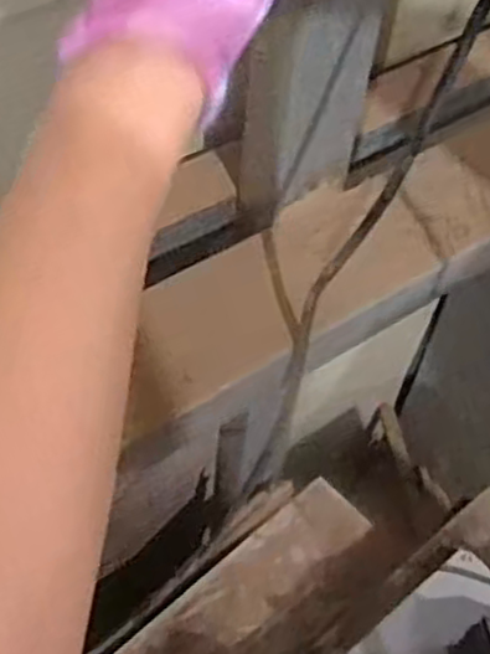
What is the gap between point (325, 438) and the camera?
1.140 m

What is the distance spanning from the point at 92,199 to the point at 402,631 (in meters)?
0.552

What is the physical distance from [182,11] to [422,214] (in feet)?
1.019

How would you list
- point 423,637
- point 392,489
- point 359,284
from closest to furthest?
point 359,284
point 423,637
point 392,489

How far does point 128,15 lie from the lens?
0.265m

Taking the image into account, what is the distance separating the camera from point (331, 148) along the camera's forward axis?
1.688 ft

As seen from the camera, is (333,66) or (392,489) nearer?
(333,66)

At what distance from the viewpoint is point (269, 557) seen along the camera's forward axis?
0.822 m

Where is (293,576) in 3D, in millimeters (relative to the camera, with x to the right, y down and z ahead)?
(44, 228, 799)

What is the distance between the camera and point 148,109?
26.6 cm

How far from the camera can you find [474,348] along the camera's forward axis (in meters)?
0.956

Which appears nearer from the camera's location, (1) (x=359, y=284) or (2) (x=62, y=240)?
(2) (x=62, y=240)

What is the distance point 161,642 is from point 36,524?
56.0cm

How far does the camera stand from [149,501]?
2.418ft

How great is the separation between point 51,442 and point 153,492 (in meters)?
0.500

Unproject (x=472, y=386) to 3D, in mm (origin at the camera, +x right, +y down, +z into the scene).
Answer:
(249, 66, 973)

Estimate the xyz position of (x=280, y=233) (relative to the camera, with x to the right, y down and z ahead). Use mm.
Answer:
(21, -54, 518)

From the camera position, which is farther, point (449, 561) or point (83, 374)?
point (449, 561)

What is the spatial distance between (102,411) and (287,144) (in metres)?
0.265

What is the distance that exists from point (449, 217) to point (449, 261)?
1.34 inches

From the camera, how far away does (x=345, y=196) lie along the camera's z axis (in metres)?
0.540

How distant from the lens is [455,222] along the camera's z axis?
53.6cm

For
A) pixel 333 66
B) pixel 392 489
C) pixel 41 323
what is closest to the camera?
pixel 41 323
